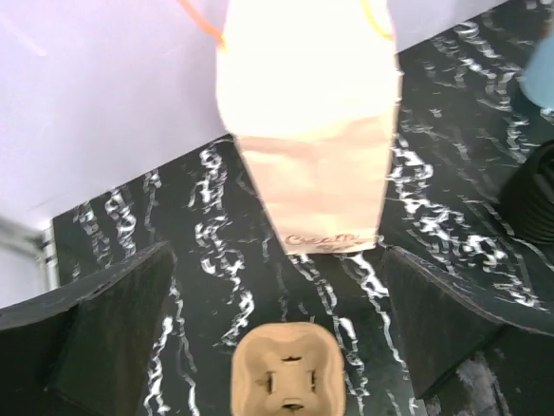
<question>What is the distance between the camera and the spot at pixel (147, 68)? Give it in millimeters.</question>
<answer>~441 mm</answer>
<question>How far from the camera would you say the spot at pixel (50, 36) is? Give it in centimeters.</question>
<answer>~37.0 cm</answer>
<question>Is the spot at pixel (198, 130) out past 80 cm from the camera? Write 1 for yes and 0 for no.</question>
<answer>0</answer>
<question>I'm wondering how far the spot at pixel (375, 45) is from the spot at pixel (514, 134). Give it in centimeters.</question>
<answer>~34.7 cm</answer>
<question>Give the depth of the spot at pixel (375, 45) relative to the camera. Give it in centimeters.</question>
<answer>~24.2 cm</answer>
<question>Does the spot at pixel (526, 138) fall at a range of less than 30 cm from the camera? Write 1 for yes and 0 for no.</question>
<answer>0</answer>
